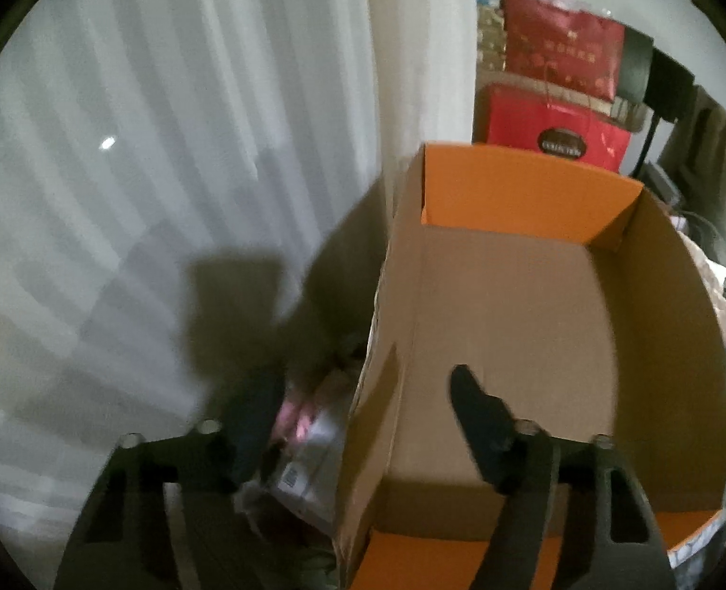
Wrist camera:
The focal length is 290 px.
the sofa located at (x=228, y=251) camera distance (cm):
Not in the image.
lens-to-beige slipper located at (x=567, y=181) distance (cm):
No beige slipper in this image.
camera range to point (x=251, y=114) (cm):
17.4
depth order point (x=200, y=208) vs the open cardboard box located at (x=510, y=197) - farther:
open cardboard box located at (x=510, y=197)
